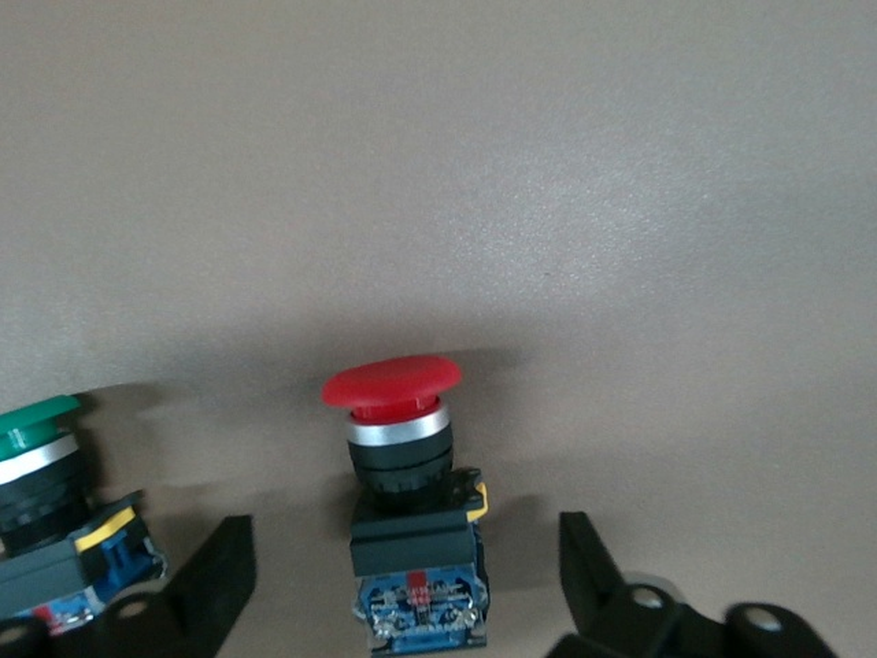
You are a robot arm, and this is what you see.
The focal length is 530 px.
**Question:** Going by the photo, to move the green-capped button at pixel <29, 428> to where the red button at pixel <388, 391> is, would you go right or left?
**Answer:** right

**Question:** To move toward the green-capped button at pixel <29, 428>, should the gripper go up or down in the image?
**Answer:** up

